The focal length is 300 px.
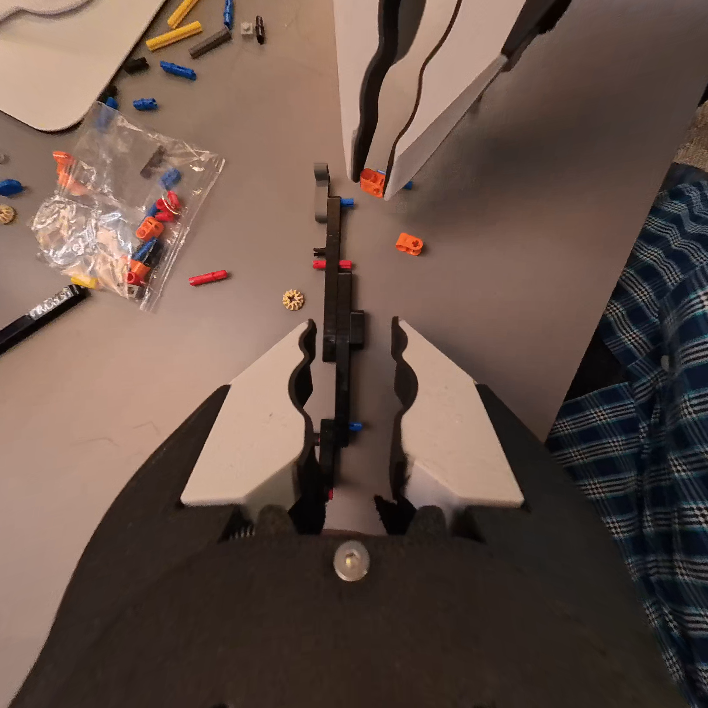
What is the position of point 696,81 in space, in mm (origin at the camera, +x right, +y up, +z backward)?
(214, 171, -186)

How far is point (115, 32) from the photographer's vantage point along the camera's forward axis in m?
0.209

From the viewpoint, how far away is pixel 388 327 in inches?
7.07

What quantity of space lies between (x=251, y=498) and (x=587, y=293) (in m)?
0.206

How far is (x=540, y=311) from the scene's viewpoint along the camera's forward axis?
17.6 cm

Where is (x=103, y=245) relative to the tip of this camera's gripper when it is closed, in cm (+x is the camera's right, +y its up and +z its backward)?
(-16.0, 5.4, -3.7)

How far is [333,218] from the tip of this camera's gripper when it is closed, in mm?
75

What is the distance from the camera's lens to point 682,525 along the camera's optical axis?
0.438 ft

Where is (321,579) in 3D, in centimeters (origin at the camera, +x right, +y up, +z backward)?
(-0.5, -3.6, -4.7)

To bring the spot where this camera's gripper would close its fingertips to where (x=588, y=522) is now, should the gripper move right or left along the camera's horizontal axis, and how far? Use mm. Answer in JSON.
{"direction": "right", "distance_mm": 46}

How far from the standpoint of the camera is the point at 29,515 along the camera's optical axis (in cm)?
17.6

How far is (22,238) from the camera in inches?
7.79

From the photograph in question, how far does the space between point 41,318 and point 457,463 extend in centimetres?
25.1

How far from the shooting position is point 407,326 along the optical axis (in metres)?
0.124

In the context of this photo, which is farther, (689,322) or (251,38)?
(251,38)

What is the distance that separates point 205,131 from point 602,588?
0.281m

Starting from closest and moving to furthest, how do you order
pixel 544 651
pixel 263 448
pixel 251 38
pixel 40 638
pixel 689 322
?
pixel 544 651 → pixel 263 448 → pixel 689 322 → pixel 40 638 → pixel 251 38

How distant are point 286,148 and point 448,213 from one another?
0.376 ft

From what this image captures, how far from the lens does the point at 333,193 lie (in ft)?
0.627

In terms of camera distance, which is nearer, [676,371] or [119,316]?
[676,371]

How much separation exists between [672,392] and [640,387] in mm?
37

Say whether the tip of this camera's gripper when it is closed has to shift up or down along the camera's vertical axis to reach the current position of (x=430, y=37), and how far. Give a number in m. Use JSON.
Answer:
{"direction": "up", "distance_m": 0.195}

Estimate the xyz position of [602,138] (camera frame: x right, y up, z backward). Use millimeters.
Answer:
(155, 134, -186)

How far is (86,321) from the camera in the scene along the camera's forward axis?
0.189 meters

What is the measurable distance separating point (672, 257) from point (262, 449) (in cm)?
27.9

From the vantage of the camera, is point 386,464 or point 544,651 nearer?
point 544,651

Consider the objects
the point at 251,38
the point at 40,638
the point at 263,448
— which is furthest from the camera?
the point at 251,38
